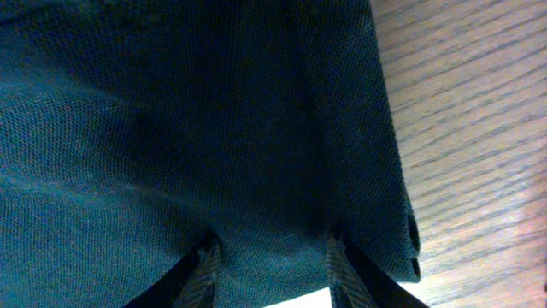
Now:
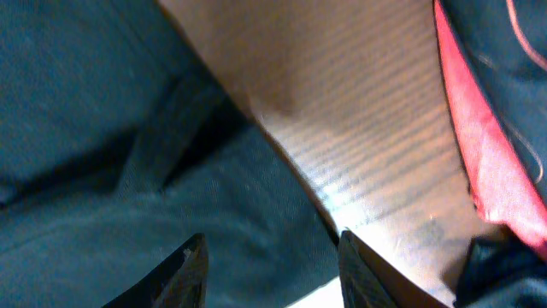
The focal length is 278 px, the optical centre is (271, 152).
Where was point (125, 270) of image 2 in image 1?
out of view
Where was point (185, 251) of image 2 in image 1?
on the gripper
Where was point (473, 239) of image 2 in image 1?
out of view
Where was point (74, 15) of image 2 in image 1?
out of view
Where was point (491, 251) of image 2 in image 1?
out of view
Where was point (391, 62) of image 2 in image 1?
[493, 115]
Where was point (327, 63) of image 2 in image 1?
[396, 109]
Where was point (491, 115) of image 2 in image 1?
out of view
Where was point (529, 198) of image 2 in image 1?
out of view
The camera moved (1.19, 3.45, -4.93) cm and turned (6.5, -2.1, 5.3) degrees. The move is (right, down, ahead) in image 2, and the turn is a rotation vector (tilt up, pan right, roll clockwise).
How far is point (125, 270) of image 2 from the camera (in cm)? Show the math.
In image 1: out of view, so can't triangulate
Depth by eye ≈ 16.7 cm
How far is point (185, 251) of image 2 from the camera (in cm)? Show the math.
In image 1: it moves with the camera, so can't triangulate
Depth by eye ≈ 7.8 cm
